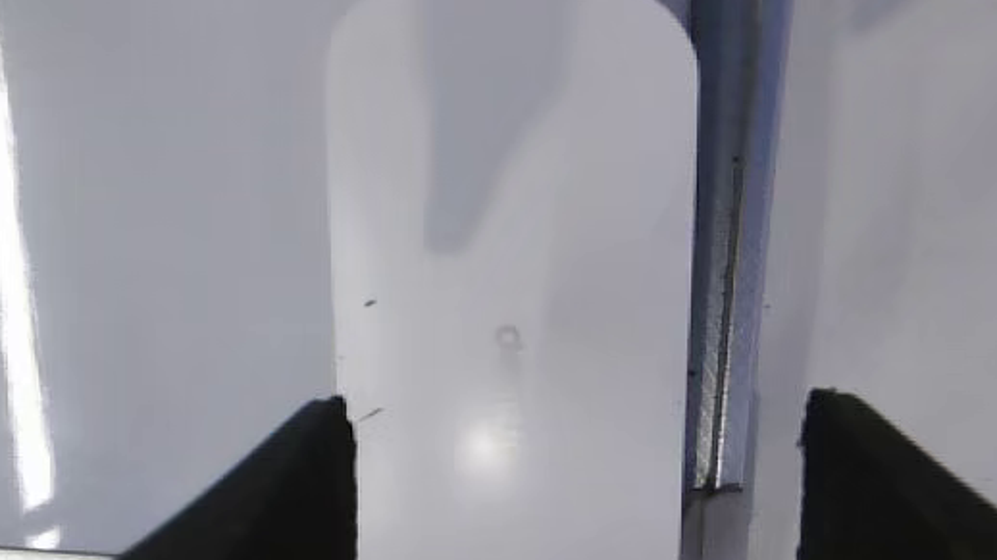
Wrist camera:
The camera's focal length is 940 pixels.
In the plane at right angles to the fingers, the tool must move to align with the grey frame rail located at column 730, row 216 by 3.3 cm to the right and 0.3 cm up.
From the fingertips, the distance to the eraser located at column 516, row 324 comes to 4.6 cm.
